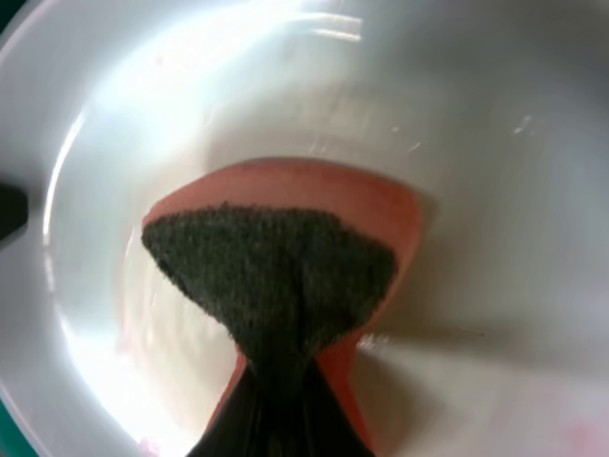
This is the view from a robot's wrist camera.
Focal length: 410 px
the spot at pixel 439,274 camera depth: 10 centimeters
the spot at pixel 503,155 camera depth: 9 centimeters
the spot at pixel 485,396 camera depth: 10 centimeters
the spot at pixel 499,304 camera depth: 10 centimeters
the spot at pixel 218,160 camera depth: 11 centimeters
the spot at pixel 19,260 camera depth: 12 centimeters
